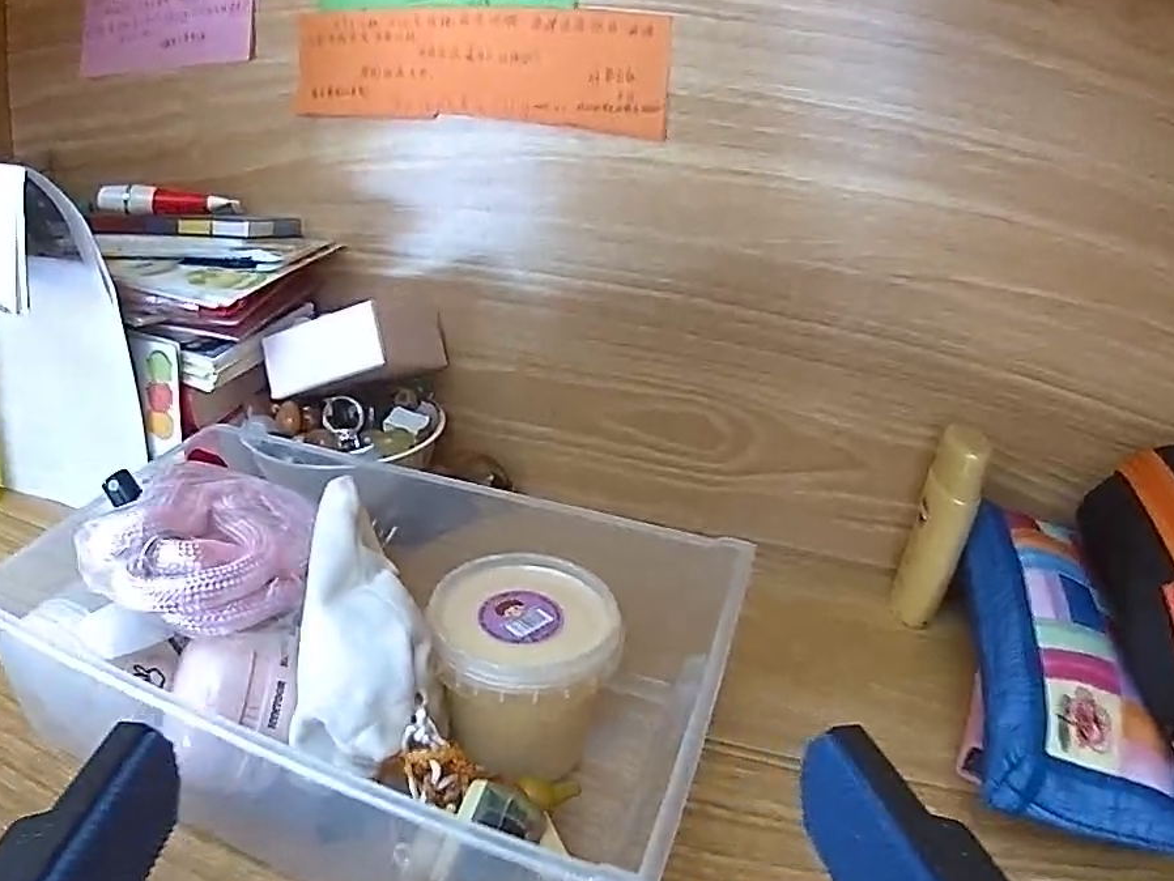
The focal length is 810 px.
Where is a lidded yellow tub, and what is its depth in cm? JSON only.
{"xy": [522, 629], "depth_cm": 27.1}
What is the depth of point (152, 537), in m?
0.246
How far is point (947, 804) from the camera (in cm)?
28.0
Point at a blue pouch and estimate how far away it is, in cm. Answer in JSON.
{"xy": [1075, 682], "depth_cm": 24.6}
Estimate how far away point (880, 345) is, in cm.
36.7
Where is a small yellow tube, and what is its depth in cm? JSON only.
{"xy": [936, 527], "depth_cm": 34.7}
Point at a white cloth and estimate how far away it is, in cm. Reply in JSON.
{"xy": [353, 629], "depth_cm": 24.6}
